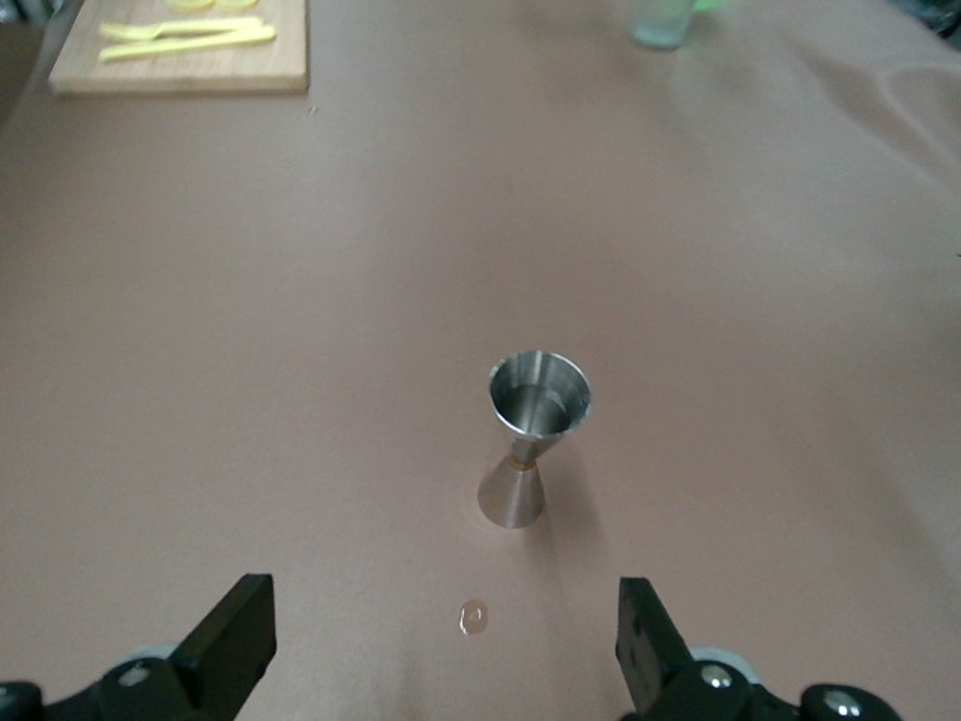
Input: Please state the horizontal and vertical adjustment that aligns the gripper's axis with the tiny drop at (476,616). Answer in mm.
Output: 5 millimetres right, 86 millimetres down
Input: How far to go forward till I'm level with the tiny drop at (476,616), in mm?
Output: 143 millimetres
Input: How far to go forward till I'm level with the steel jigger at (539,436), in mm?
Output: 119 millimetres
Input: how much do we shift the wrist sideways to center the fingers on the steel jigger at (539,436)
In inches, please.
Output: 1.4 inches right
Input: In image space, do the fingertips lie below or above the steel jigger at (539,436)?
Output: below
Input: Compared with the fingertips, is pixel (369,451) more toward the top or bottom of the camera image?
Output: top
